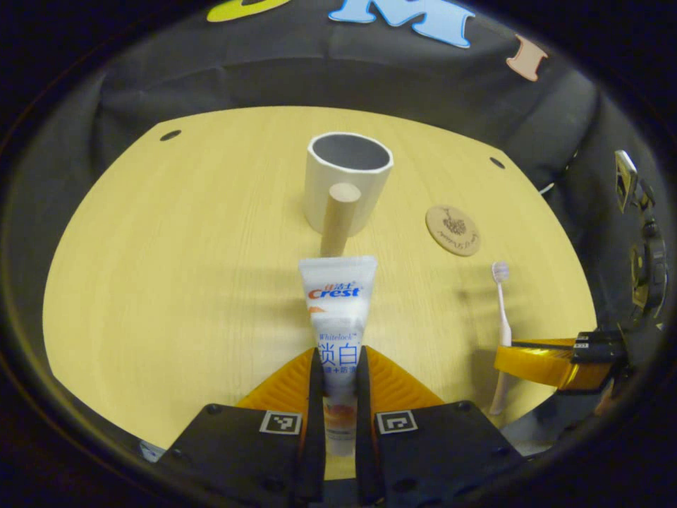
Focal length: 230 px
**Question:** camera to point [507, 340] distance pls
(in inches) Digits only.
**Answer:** 6.2

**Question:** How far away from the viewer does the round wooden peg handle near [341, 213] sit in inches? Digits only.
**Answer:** 6.5

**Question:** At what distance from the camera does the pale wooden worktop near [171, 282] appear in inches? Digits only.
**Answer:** 7.6

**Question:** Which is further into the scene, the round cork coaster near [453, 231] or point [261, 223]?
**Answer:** round cork coaster near [453, 231]

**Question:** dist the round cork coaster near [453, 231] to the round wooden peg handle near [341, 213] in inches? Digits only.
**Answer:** 8.2

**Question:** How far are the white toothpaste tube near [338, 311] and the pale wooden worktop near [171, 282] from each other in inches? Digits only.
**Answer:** 7.5

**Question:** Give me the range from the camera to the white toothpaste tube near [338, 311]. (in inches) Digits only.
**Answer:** 5.1

